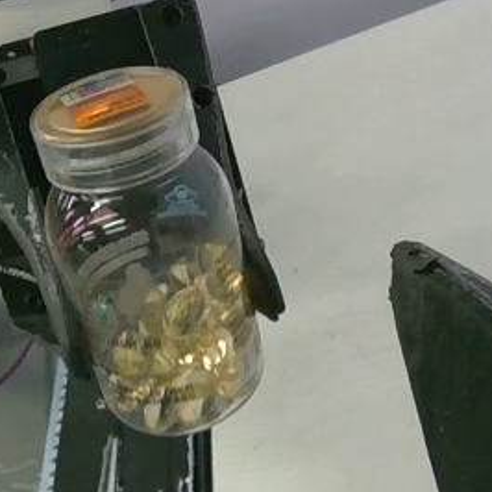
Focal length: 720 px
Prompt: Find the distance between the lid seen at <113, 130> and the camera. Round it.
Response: 16 centimeters

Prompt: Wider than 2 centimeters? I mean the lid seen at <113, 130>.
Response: yes

